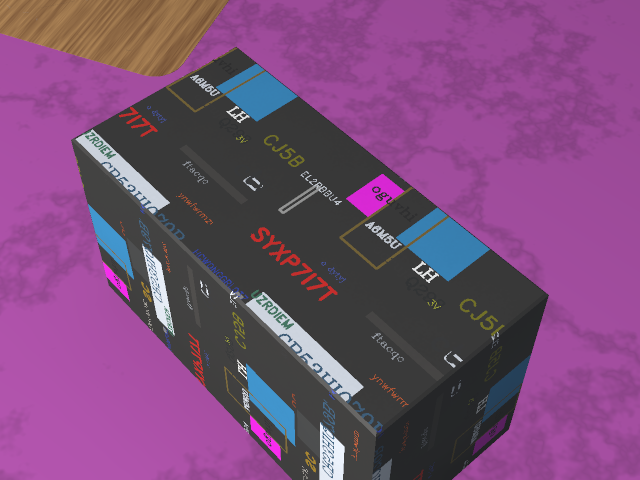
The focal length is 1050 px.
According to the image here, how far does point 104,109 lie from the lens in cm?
40.4

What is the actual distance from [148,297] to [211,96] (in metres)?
0.065

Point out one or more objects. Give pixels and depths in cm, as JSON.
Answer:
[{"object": "box", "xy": [306, 279], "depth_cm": 26.5}]

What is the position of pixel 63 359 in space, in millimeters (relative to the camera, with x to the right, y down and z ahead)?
(-82, 38, 334)

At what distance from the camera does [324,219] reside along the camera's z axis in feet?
0.910

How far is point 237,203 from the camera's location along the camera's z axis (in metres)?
0.281

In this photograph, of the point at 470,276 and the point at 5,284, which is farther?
the point at 5,284

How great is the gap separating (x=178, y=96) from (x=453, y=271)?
9.9 centimetres

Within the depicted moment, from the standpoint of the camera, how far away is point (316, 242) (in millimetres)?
273

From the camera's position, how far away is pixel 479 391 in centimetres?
27.2

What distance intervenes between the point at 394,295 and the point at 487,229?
0.114m

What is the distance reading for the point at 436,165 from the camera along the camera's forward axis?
387mm

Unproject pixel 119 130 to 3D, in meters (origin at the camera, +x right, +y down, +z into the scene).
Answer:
(-0.057, -0.031, 0.298)

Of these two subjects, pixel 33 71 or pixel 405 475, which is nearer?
pixel 405 475

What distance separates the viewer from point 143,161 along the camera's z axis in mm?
290

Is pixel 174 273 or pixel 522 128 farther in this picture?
pixel 522 128

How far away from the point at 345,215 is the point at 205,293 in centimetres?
4.2

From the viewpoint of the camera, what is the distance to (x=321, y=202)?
0.281 meters
